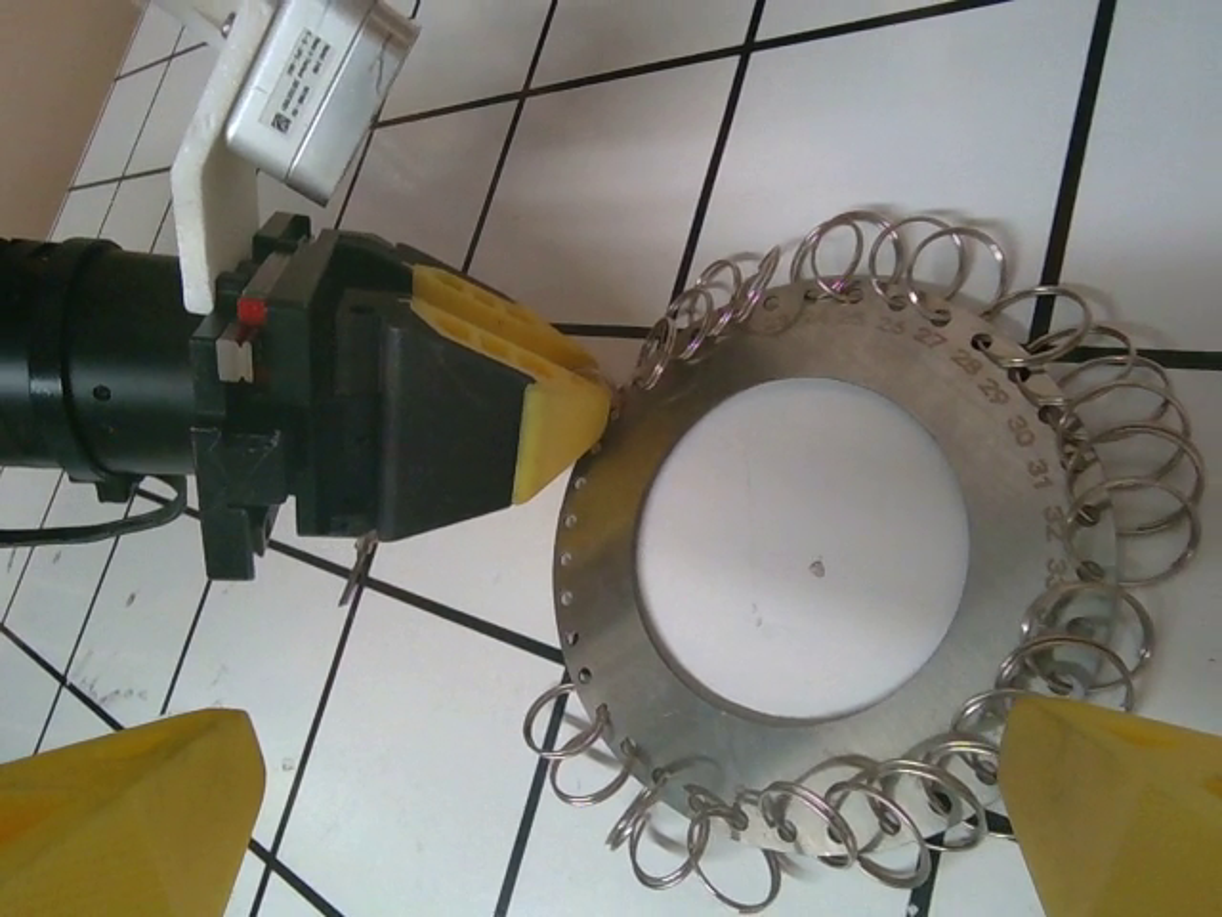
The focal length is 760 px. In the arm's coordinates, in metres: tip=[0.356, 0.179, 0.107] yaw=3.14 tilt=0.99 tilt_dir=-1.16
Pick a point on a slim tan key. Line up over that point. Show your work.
Slim tan key: pixel (358, 564)
Spot straight below the gripper: (853, 761)
Offset right in the picture ≈ -0.169 m
Offset up in the picture ≈ 0.073 m
Picture right, in the arm's axes = (cos(yaw), sin(yaw)) = (cos(3.14), sin(3.14)) = (-1.000, 0.002)
Picture up, in the arm's axes = (-sin(yaw), cos(yaw)) = (-0.002, -1.000)
Move = offset right · picture right + offset up · picture up = -0.169 · (-1.000, 0.002) + 0.073 · (-0.002, -1.000) = (0.169, -0.073) m
Goal = tip + move = (0.356, 0.179) + (0.169, -0.073) = (0.525, 0.106) m
Length of the move = √(0.169² + (-0.073)²) = 0.184 m
Lined up already (within 0.02 m)? 0.184 ≥ 0.02, so no
